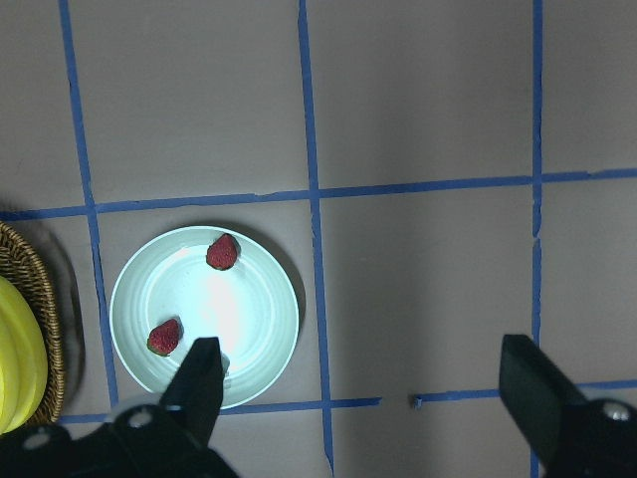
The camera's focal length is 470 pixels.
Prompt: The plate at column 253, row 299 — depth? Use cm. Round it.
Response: 50

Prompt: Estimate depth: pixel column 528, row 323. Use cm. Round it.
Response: 52

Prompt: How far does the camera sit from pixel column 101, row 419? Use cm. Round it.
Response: 53

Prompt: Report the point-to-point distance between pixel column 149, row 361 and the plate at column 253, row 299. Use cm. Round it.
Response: 13

